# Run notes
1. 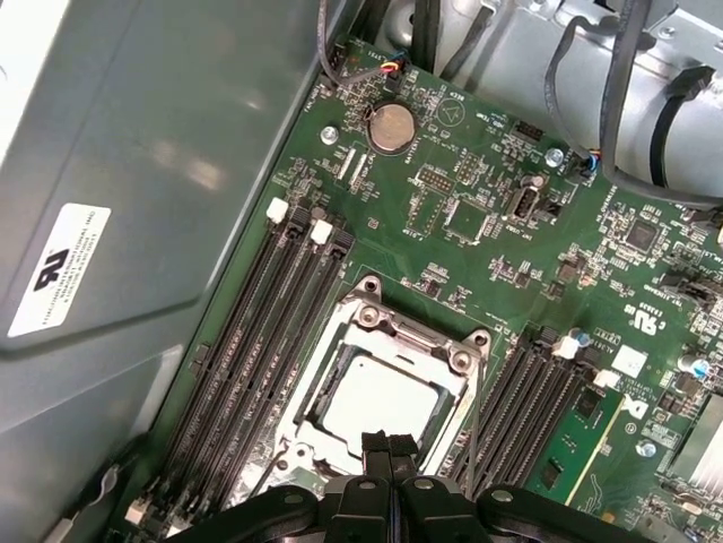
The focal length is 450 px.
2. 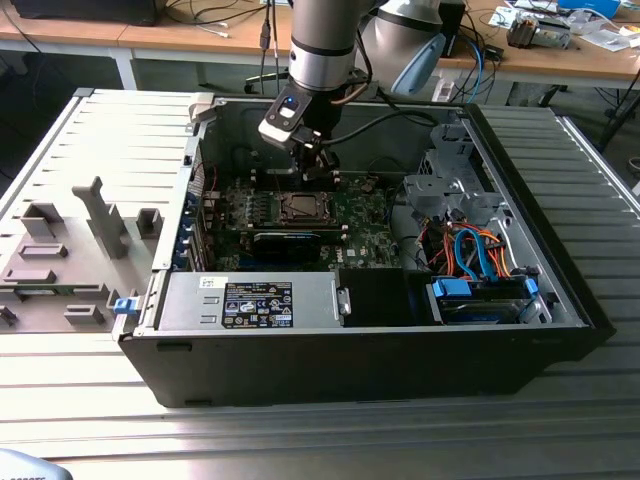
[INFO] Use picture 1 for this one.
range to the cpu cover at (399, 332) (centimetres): 20.0
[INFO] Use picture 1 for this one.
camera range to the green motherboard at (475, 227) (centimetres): 20.2
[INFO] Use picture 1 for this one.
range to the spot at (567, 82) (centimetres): 21.1
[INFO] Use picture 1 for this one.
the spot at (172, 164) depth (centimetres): 12.1
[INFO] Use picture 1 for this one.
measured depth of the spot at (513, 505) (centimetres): 9.7
